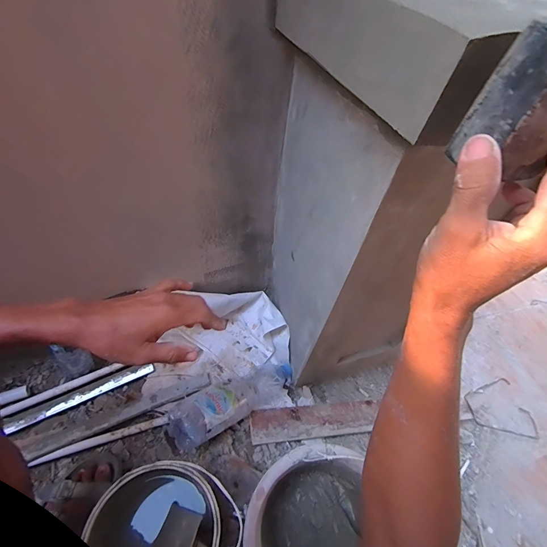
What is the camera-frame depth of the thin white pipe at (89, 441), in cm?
65.6
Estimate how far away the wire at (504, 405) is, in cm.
88.5
